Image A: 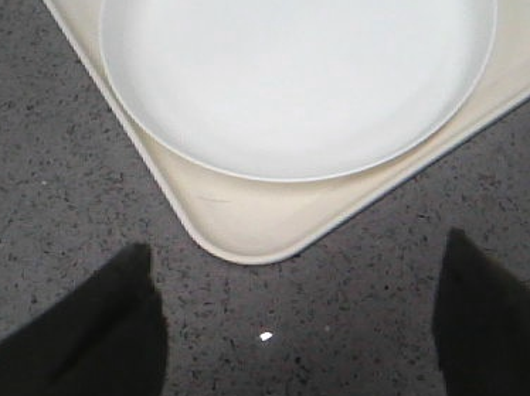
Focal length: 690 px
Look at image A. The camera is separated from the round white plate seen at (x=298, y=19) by 330 mm.
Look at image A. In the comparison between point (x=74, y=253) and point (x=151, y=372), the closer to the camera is point (x=151, y=372).
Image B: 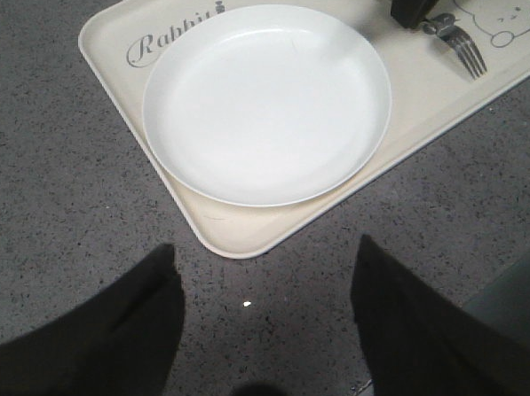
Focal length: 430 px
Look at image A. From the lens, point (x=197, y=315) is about 284 mm away.
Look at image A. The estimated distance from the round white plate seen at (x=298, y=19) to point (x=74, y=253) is 148 mm.
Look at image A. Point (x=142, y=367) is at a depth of 106 mm.
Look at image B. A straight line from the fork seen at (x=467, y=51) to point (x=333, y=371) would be 255 mm long.
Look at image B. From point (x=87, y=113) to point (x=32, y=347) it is 309 mm.
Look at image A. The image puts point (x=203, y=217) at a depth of 298 mm.
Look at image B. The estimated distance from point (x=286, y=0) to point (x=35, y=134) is 237 mm.
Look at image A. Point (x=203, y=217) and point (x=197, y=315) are 41 mm apart.
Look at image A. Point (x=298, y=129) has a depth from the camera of 307 mm.
